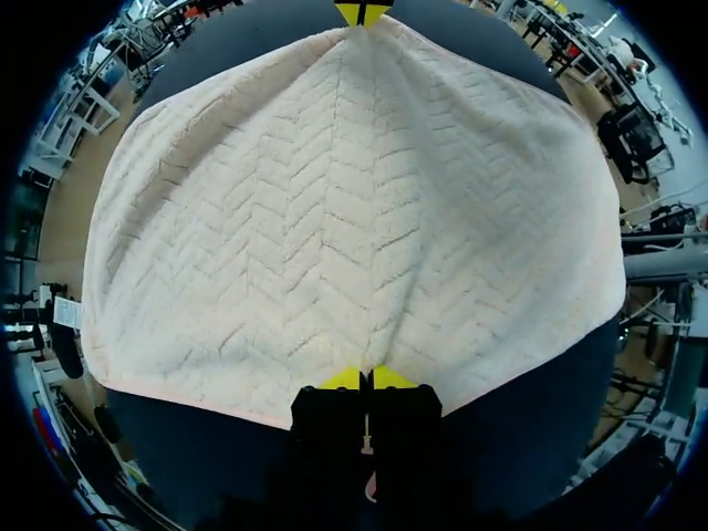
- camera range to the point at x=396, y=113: 13 centimetres
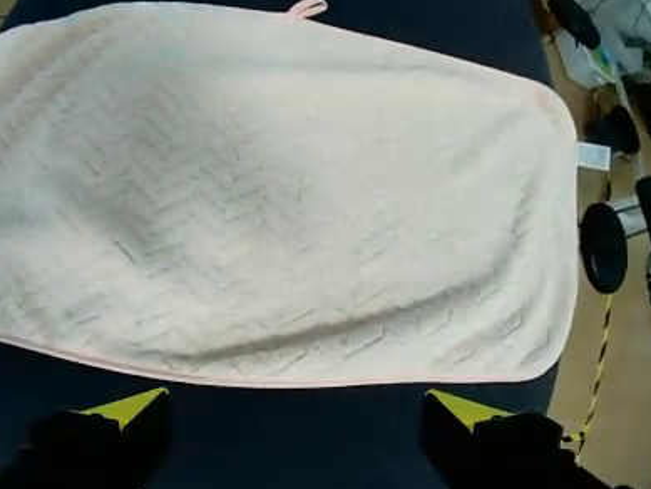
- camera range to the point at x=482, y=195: 30 centimetres
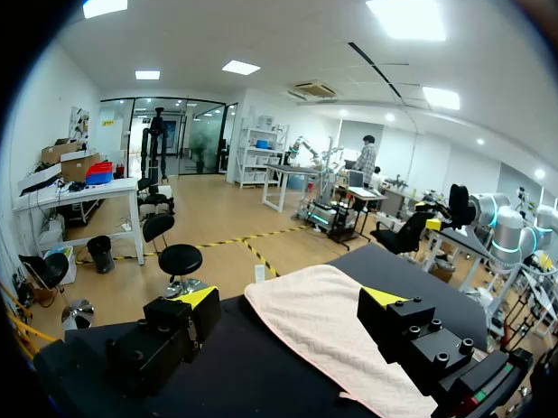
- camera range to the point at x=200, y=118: 378 centimetres
